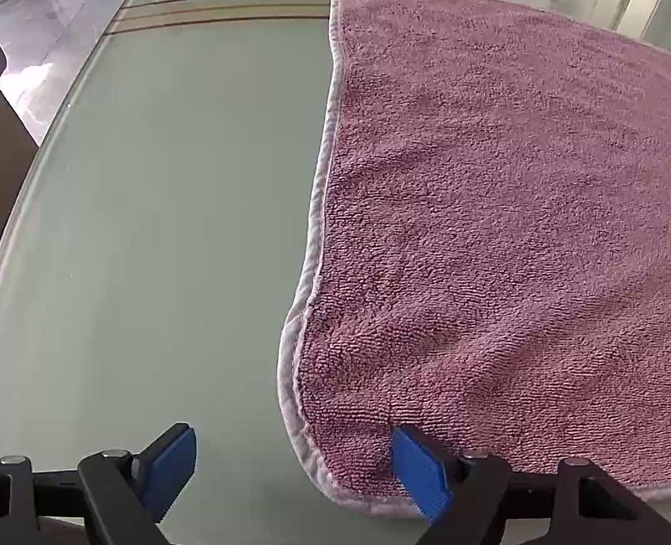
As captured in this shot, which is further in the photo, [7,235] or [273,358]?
[7,235]

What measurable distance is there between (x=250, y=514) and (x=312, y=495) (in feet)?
0.077

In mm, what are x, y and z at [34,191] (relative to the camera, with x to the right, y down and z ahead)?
(-162, -49, 213)

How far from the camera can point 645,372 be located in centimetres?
17.0

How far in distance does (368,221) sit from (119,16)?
0.270 m

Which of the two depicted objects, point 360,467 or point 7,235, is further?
point 7,235

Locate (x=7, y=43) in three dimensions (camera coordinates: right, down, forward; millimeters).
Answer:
(-1064, -816, 1132)

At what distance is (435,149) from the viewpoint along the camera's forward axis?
0.219 meters

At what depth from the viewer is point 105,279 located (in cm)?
18.8

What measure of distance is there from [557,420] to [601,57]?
268 millimetres

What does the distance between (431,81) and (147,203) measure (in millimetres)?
167

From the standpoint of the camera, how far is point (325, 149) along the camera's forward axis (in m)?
0.218

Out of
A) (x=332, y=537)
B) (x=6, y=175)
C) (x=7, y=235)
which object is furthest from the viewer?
(x=6, y=175)

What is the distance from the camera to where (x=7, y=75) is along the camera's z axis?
3.400ft

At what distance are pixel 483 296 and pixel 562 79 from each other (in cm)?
17.5

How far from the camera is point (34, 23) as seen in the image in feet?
3.837

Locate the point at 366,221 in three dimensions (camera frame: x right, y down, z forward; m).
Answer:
(0.014, -0.022, 0.199)

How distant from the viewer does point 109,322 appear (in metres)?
0.179

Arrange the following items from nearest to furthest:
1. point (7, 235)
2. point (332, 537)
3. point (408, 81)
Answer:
point (332, 537), point (7, 235), point (408, 81)

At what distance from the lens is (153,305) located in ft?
0.599

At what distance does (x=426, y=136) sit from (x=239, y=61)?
12.3cm

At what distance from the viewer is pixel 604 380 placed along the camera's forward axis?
0.552 ft
